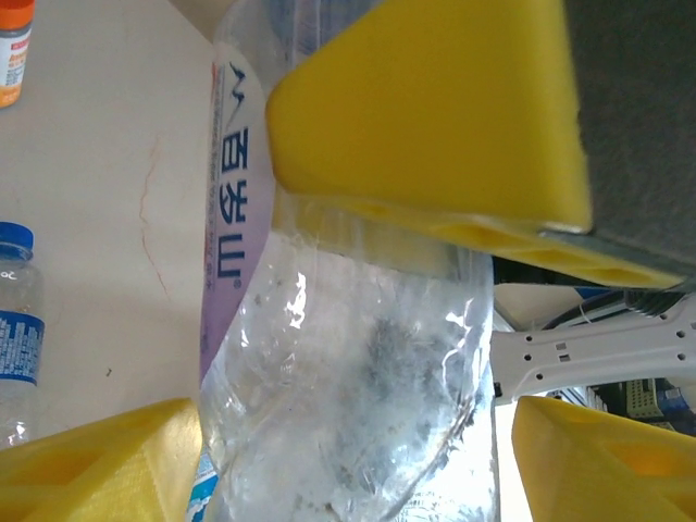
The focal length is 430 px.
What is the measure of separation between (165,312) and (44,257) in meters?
0.102

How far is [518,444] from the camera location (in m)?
0.091

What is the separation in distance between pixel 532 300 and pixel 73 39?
2.389ft

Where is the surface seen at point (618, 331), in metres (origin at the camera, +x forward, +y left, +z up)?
(0.365, -0.232, -0.061)

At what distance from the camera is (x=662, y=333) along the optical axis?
1.164ft

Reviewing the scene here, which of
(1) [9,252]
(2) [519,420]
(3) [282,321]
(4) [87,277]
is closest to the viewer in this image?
(3) [282,321]

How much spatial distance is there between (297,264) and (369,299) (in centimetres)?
1.3

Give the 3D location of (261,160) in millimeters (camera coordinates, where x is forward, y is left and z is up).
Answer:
(64, 13, 15)

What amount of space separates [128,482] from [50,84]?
17.80 inches

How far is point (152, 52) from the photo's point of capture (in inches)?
19.18

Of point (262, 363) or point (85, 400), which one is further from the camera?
point (85, 400)

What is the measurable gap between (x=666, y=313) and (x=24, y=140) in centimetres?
56.3

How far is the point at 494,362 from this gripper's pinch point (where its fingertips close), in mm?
324

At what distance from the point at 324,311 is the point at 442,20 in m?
0.043

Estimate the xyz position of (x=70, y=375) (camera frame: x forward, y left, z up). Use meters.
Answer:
(0.312, 0.205, -0.085)

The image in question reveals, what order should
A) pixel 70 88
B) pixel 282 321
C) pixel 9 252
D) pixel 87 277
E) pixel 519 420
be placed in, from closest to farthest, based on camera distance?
pixel 282 321 → pixel 519 420 → pixel 9 252 → pixel 87 277 → pixel 70 88

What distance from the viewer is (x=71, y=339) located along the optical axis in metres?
0.321

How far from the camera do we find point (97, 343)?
33.2cm

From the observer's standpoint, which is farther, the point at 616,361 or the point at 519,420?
the point at 616,361

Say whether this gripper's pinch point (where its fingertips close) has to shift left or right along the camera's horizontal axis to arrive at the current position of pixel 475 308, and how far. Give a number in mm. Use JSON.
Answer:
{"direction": "right", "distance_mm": 21}

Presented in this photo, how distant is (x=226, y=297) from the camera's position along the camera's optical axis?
0.219ft

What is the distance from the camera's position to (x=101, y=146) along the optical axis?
1.313 feet

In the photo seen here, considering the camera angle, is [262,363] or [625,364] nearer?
[262,363]

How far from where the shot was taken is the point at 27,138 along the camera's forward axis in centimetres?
35.9

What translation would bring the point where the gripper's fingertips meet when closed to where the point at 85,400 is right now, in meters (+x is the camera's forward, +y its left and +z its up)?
(0.218, 0.195, -0.068)

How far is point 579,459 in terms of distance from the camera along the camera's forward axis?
6.7 centimetres

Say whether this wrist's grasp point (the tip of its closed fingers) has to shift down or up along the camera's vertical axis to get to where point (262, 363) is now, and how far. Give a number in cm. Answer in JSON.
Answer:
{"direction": "up", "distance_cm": 1.9}
